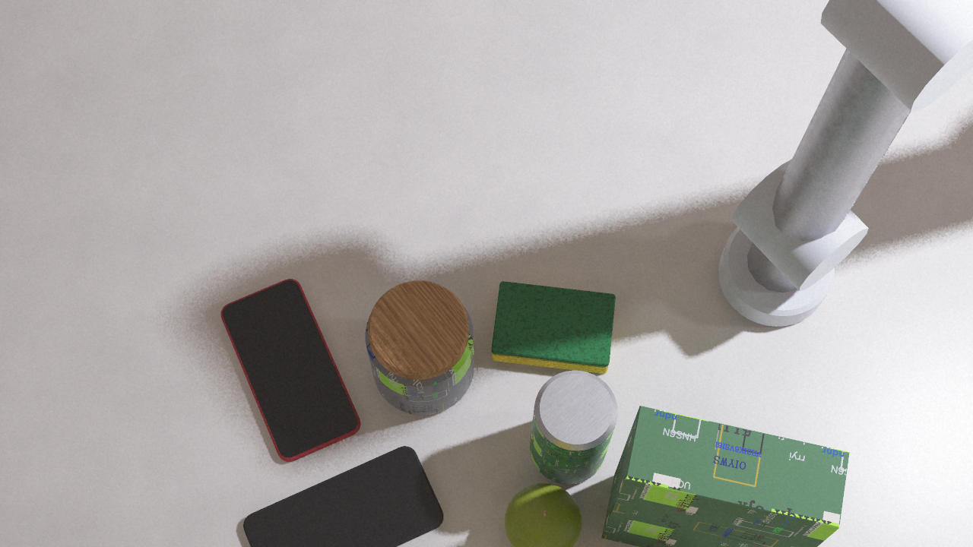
Q1. Depth estimate for the jar located at (420, 347), please. Roughly is fine.
A1. 112cm.

Q2. Estimate how far from the lens the phone located at (353, 508) is. Roughly is fine.
A2. 118cm.

Q3. Tell me the distance from the viewpoint to the can located at (572, 426). Roughly is fine.
A3. 109cm.

Q4. From this vantage point, how far off is point (573, 286)? Roughly is fine.
A4. 126cm.

Q5. Tell me if point (760, 525) is farther away than point (315, 343). Return a boolean.
A5. False

